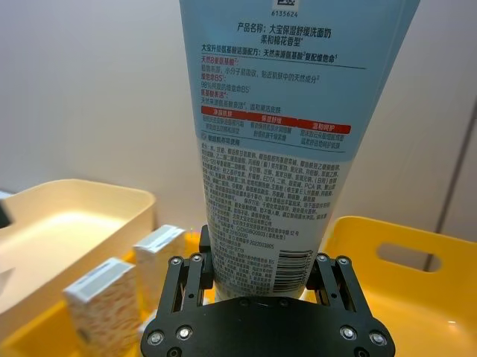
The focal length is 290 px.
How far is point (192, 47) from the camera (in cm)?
9.1
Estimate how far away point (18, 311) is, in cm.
29.3
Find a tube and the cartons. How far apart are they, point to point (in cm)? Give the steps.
Tube: pixel (275, 148), depth ~ 10.1 cm
Cartons: pixel (100, 297), depth ~ 27.8 cm
Difference in the image plane ~ 19.2 cm
Depth difference = 27.8 - 10.1 = 17.7 cm
Total distance = sqrt(difference in the image plane**2 + depth difference**2) = sqrt(19.2**2 + 17.7**2) = 26.1 cm
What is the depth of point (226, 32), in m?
0.085
